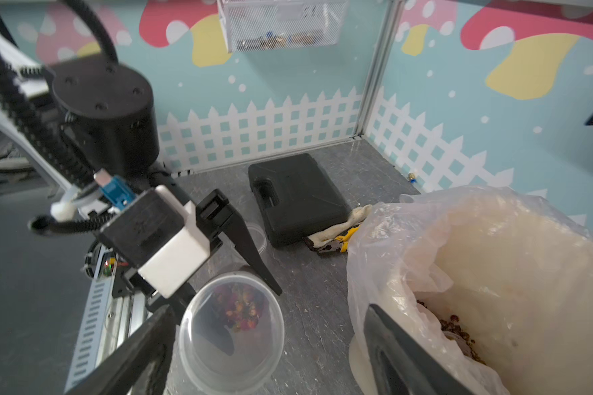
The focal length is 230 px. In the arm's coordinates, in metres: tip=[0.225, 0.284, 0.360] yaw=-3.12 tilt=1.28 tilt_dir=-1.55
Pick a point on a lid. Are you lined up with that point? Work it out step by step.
Lid: pixel (230, 335)
Where the gripper would land if lowered straight down: (271, 346)
Error right in the picture ≈ -0.021 m
Error up in the picture ≈ 0.003 m
Picture right, in the arm's axes = (cos(yaw), sin(yaw)) = (cos(-3.12), sin(-3.12)) = (-1.000, -0.022)
Picture up, in the arm's axes = (-sin(yaw), cos(yaw)) = (0.022, -1.000)
Move = error right × picture right + error up × picture up = -0.021 × (-1.000, -0.022) + 0.003 × (0.022, -1.000) = (0.021, -0.003) m
New position = tip + move = (0.225, 0.284) + (0.021, -0.003) = (0.246, 0.281) m
Length of the move = √(0.021² + (-0.003)²) = 0.021 m
Lined up (within 0.02 m)? 0.021 ≥ 0.02, so no
